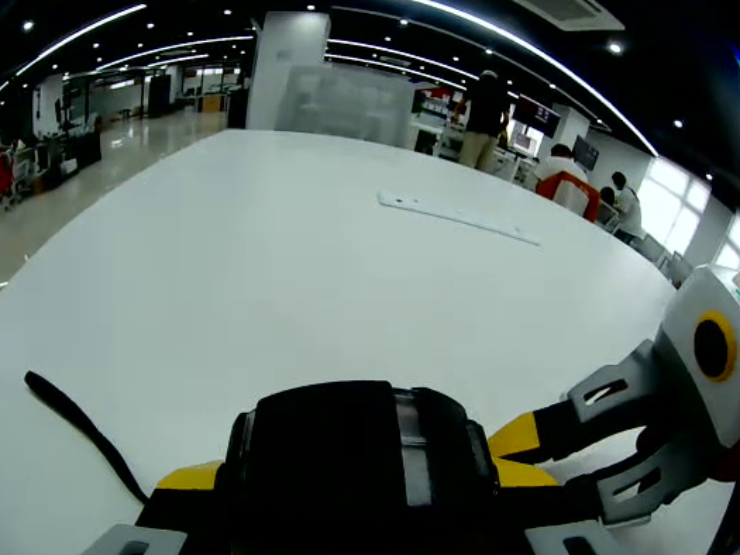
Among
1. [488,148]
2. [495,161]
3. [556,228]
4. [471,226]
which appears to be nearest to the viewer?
[471,226]

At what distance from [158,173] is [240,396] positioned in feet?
1.540

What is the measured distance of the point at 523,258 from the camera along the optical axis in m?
0.398

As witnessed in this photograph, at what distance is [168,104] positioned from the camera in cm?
418.1

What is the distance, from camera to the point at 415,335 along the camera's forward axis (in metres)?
0.213

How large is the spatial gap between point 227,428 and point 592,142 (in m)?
7.641

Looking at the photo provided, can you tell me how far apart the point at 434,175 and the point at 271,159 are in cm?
38.0

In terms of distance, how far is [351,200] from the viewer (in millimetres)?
409

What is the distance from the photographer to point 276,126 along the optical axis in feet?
3.174

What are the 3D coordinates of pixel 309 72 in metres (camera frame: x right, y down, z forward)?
(-0.217, -0.764, 0.896)

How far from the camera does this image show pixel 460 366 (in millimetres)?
198

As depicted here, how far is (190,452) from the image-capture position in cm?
10.9

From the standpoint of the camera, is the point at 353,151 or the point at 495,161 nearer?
the point at 353,151

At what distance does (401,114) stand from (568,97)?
6.546 meters

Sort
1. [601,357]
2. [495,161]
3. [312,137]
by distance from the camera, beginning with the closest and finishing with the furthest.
[601,357] < [312,137] < [495,161]

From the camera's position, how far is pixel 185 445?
111 millimetres

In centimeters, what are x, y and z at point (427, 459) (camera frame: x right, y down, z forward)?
(1.3, 4.1, 5.8)

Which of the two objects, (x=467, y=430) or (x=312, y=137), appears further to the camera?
(x=312, y=137)

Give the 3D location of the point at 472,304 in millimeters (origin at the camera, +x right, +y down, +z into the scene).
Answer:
(95, 24, 264)

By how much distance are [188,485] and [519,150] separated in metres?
4.661

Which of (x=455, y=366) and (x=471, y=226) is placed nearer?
(x=455, y=366)

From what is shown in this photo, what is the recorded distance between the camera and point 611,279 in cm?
48.8

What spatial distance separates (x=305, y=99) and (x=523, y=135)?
12.824 ft
